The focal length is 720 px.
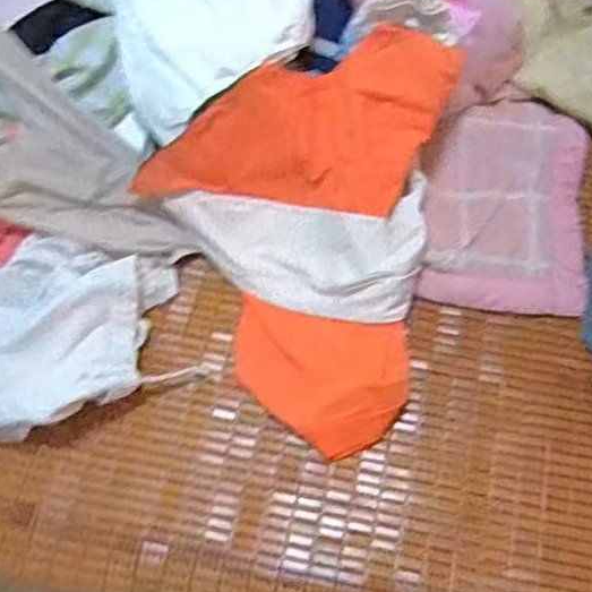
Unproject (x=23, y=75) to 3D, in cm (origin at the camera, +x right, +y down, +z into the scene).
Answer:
(-35.8, -29.4, 97.9)

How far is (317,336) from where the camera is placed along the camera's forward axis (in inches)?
36.38

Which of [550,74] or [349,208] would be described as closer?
[349,208]

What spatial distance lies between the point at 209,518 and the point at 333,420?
18.3 cm

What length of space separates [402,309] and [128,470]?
389 mm

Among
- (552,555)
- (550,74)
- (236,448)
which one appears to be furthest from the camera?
(550,74)

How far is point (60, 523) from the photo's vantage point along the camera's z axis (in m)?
0.887

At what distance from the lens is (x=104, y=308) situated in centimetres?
92.6

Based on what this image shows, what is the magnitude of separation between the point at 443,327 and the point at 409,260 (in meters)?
0.109

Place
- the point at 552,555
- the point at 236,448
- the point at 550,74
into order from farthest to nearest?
the point at 550,74 → the point at 236,448 → the point at 552,555

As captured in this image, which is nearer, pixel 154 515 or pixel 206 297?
pixel 154 515

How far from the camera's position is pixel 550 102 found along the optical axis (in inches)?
40.08

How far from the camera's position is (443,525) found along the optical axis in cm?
84.7

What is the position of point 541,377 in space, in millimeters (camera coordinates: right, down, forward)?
(320, 105, 911)

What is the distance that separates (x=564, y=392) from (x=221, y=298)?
1.534ft

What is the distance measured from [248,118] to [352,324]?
0.291 m

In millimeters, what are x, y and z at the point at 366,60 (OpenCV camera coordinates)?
(92, -307, 913)

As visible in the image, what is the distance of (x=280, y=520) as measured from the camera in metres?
0.876

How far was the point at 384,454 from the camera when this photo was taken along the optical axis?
0.894 meters

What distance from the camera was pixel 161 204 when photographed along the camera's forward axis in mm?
977

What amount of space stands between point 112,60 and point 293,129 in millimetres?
282

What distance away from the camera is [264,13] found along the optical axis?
89.5cm

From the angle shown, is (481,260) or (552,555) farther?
(481,260)
